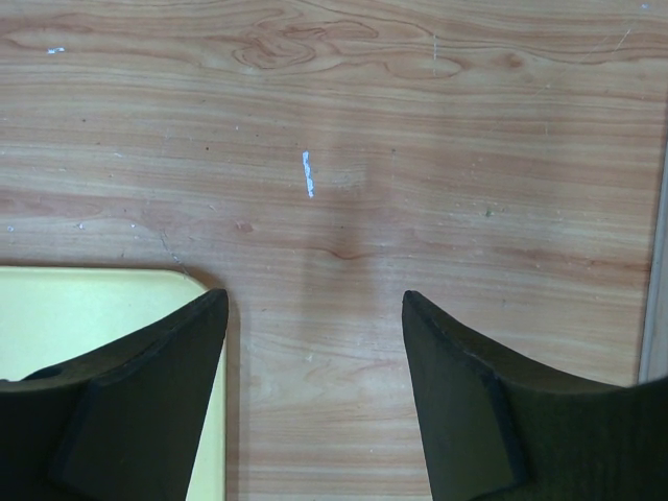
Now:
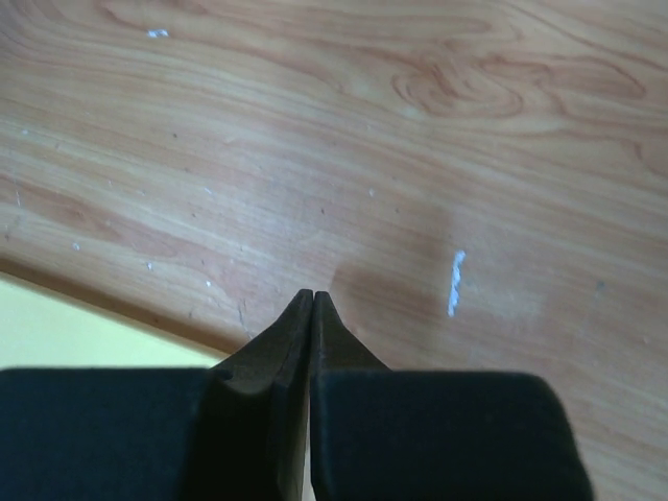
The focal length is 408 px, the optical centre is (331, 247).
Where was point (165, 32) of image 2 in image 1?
[62, 49]
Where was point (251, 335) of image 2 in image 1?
[175, 256]
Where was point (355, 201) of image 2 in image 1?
[228, 136]
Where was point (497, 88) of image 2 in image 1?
[297, 46]
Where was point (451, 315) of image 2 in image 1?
[311, 196]
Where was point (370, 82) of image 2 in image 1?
[218, 57]
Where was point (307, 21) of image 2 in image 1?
[166, 26]
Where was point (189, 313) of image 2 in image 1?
[121, 254]
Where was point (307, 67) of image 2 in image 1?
[173, 55]
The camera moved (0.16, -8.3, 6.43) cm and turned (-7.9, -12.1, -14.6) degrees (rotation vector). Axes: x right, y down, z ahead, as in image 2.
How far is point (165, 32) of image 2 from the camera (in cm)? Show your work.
Same point in image 1: (62, 49)
Lens distortion: small
Corrected for the turn = (62, 49) rotated by (7.9, 12.1, 14.6) degrees = (216, -53)
Shift in y = -53 - 32 = -85 px
Pixels from centre = -53 - 247 = -300 px
Depth = (focal length * move down - pixels from centre * move ahead) / shift = (408 * (-8.3) - (-300) * 6.43) / (-85) = (-3386.4 - (-1929)) / (-85) = -1457.4 / (-85) = 17.1 cm
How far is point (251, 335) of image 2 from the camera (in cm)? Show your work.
Same point in image 1: (175, 256)
Lens distortion: small
Corrected for the turn = (175, 256) rotated by (7.9, 12.1, 14.6) degrees = (275, 174)
Shift in y = 174 - 335 = -161 px
Pixels from centre = 174 - 247 = -73 px
Depth = (focal length * move down - pixels from centre * move ahead) / shift = (408 * (-8.3) - (-73) * 6.43) / (-161) = (-3386.4 - (-469.39)) / (-161) = -2917.01 / (-161) = 18.1 cm
